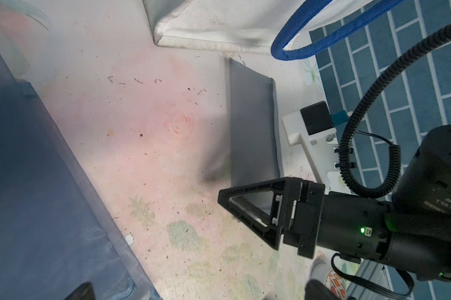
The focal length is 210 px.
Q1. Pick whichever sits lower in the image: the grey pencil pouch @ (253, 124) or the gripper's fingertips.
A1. the gripper's fingertips

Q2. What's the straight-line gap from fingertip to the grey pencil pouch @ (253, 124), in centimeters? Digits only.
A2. 29.3

